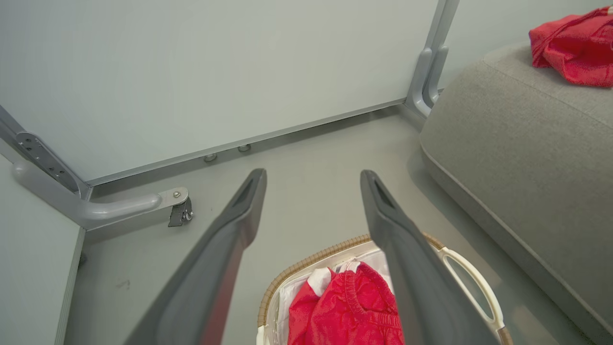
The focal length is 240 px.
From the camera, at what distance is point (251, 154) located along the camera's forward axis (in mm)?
715

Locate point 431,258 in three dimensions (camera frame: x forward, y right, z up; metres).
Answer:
(0.065, 0.035, -0.027)

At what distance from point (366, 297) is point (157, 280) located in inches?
16.38

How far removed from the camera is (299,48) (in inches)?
20.84

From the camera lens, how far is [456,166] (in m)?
0.476

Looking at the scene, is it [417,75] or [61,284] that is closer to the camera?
[61,284]

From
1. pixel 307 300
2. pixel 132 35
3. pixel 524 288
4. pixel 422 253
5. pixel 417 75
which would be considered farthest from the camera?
pixel 417 75

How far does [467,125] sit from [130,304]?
735mm

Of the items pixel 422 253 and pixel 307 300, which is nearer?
pixel 422 253

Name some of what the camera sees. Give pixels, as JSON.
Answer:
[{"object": "basket", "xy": [471, 280]}]

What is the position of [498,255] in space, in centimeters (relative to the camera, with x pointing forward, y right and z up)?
(49.3, 42.2, -20.0)

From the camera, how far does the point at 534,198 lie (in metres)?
0.354

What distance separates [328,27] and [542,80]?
406 millimetres

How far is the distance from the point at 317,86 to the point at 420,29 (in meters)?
0.325

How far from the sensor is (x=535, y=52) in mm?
351

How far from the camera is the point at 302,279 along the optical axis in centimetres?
34.4

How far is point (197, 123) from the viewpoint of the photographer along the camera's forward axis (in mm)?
556

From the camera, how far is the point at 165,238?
530 millimetres
